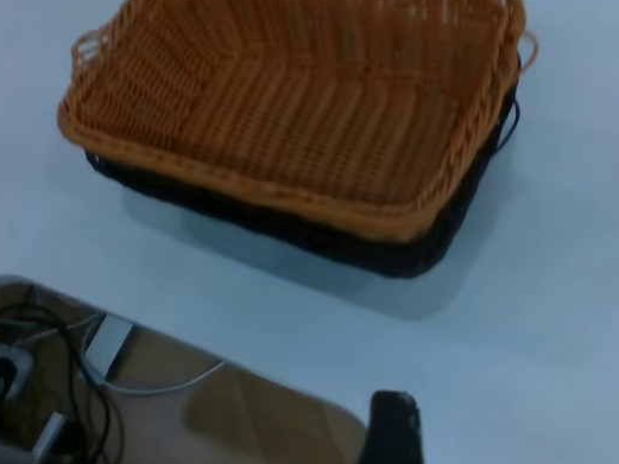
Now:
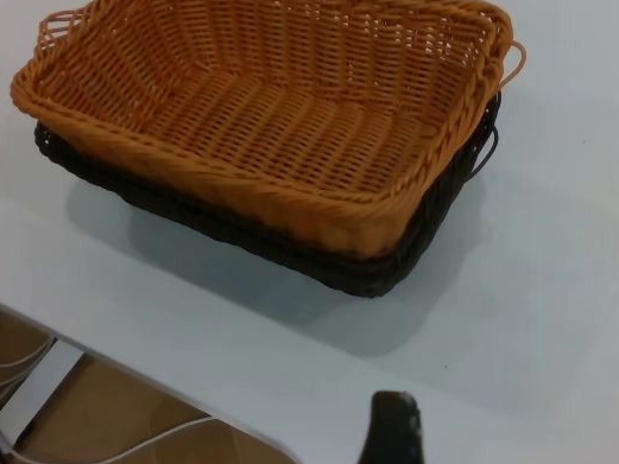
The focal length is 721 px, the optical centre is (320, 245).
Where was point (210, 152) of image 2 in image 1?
[247, 142]
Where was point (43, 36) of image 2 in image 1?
[76, 60]
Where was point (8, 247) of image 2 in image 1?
[79, 248]
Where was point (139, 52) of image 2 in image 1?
[167, 53]
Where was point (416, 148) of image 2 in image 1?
[441, 124]
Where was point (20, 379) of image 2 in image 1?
[101, 316]
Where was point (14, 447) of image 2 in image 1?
[106, 379]
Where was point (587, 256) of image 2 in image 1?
[616, 203]
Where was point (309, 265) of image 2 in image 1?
[350, 257]
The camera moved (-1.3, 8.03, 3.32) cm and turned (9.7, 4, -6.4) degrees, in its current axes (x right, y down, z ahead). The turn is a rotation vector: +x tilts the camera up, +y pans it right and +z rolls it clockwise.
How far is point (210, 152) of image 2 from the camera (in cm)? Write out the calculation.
In image 1: (247, 142)
Lens distortion: small
With the camera's turn undone = (247, 142) rotated by (-9.7, -4, 6.4) degrees = (202, 254)
Disparity in y = 254 - 152 = 102 px
Pixels from centre = 254 - 245 = 9 px
Depth = (focal length * move down - pixels from centre * move ahead) / disparity = (721 * 8.03 - 9 * 3.32) / 102 = (5789.63 - 29.88) / 102 = 5759.75 / 102 = 56.5 cm
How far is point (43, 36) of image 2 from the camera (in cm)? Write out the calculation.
In image 1: (76, 60)
Lens distortion: small
With the camera's turn undone = (76, 60) rotated by (-9.7, -4, 6.4) degrees = (43, 154)
Disparity in y = 154 - 36 = 118 px
Pixels from centre = 154 - 245 = -91 px
Depth = (focal length * move down - pixels from centre * move ahead) / disparity = (721 * 8.03 - (-91) * 3.32) / 118 = (5789.63 - (-302.12)) / 118 = 6091.75 / 118 = 51.6 cm
